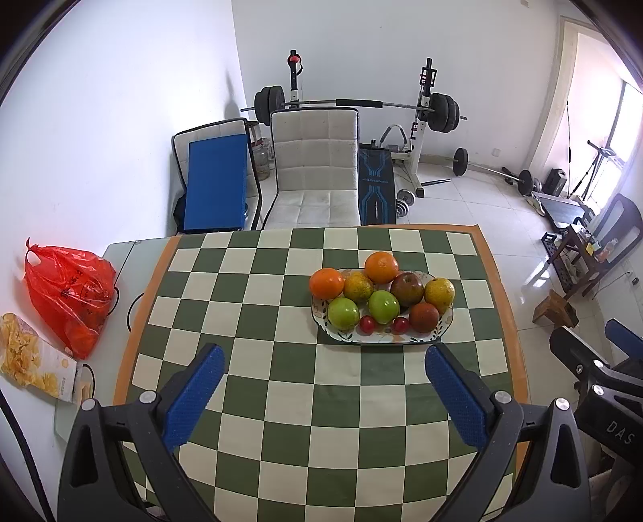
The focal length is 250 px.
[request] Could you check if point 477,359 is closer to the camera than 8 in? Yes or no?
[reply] No
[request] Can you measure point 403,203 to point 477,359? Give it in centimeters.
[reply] 137.1 cm
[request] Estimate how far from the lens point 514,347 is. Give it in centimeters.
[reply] 39.1 cm
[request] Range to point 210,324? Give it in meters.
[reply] 0.457 m
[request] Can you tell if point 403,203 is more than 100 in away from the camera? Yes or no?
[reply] No
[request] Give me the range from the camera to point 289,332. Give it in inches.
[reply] 17.6 in
